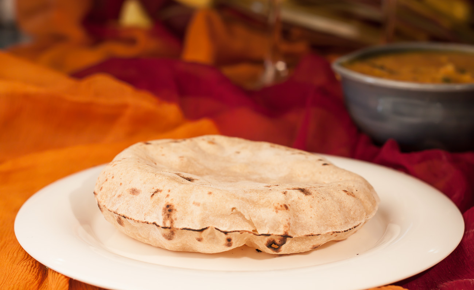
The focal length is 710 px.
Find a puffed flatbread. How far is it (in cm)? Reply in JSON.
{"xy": [231, 196], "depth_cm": 40.6}
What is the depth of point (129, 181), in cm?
42.7
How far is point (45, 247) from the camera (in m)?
0.40
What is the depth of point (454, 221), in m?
0.44
